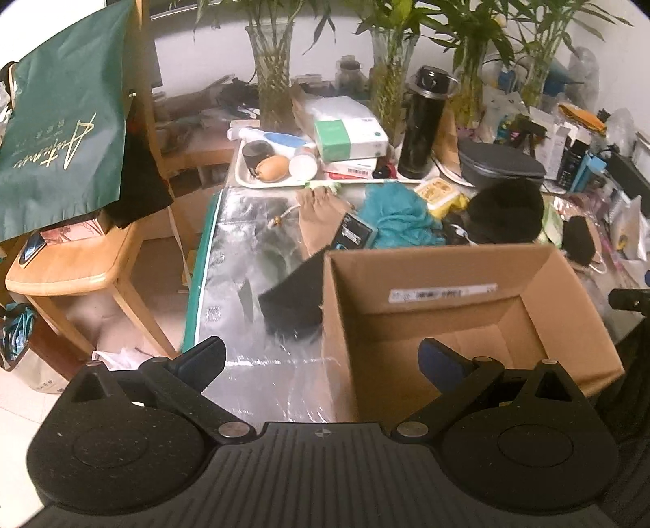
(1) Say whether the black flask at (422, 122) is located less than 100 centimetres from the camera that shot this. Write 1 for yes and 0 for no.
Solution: 1
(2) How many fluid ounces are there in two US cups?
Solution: 16 fluid ounces
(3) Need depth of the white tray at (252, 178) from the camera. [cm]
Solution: 56.4
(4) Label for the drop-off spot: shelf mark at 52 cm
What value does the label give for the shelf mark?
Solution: The label gives the shelf mark as 52 cm.
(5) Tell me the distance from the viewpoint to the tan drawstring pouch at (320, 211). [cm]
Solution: 48.0
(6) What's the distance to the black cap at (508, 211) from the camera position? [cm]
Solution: 42.5
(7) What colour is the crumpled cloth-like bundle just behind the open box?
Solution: Teal blue
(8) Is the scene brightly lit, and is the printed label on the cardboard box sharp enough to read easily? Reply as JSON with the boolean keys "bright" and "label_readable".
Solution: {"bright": true, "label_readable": false}
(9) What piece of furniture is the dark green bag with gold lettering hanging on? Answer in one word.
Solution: Chair
